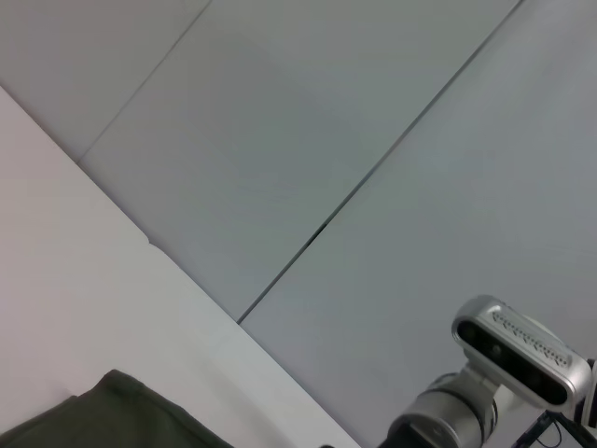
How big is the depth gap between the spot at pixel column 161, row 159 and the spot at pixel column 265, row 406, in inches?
9.0
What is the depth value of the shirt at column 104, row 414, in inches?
14.1
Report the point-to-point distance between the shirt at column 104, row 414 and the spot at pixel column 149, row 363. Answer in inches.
6.8
